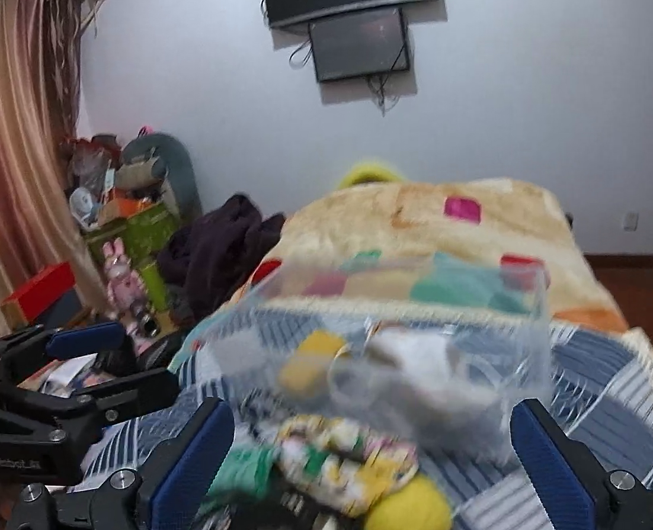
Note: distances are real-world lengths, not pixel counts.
Q1. How long would a straight line from the spot at [313, 143] to the spot at [512, 467] be? Tell me briefly.
A1. 1.6 meters or so.

Q2. Determine whether the spot at [321, 35] is positioned at a distance of less than 2 meters from the camera. Yes or no?
A2. Yes

Q3. How far from the camera would you say the spot at [265, 247] is? Tell me briefly.
A3. Roughly 0.9 meters from the viewpoint.

Q4. does the spot at [582, 250] exceed 0.7 meters in distance from the camera
Yes or no?
A4. Yes

Q5. Identify whichever of the spot at [313, 143] and the spot at [512, 467] lies farther from the camera. Answer in a sentence.
A5. The spot at [313, 143] is deeper.

